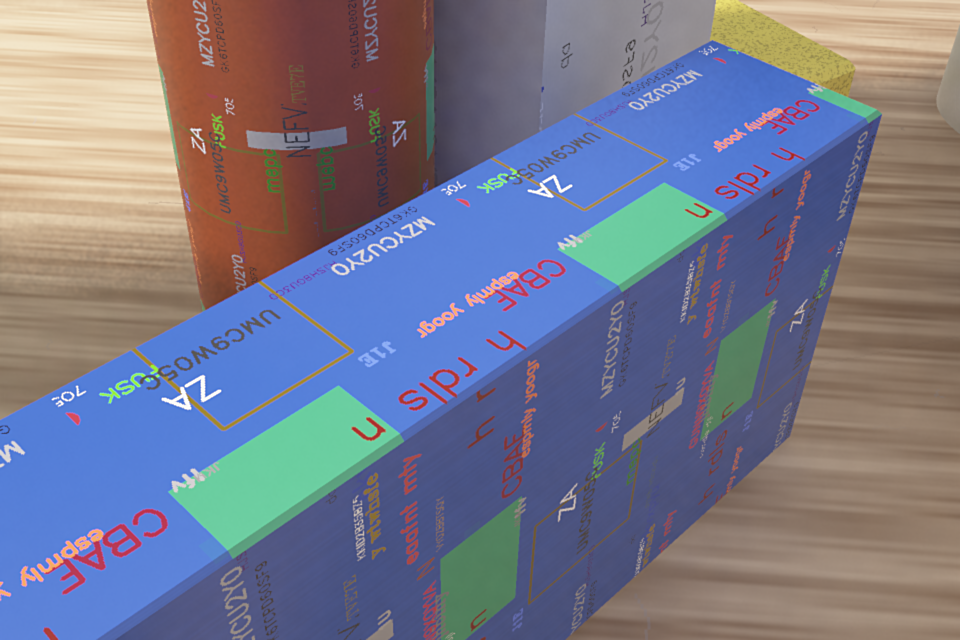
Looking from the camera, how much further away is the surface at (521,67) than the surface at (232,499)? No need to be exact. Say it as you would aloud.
Ninety-four millimetres
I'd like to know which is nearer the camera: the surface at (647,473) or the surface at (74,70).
The surface at (647,473)
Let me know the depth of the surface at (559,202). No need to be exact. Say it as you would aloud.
One hundred eighty millimetres
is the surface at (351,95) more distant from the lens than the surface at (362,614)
Yes
